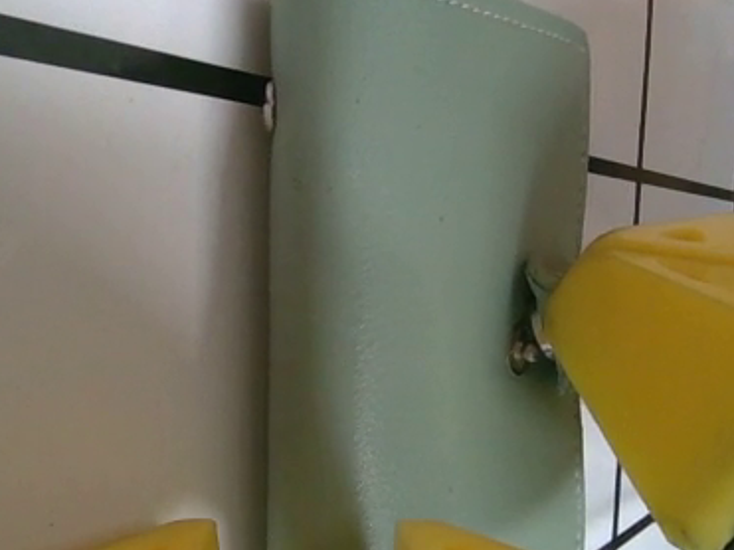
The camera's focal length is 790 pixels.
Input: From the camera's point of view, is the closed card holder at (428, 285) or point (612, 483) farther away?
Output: Point (612, 483).
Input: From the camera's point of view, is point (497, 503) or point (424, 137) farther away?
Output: Point (497, 503).
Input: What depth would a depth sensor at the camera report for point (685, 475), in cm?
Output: About 10.1cm.
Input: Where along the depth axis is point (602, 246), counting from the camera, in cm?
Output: About 11.5cm.
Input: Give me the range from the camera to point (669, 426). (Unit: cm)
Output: About 10.4cm.
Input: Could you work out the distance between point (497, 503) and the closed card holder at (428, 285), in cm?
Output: About 4.0cm.
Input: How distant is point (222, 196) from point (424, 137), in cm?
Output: About 2.7cm.
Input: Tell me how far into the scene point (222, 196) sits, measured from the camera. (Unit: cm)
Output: About 9.7cm.
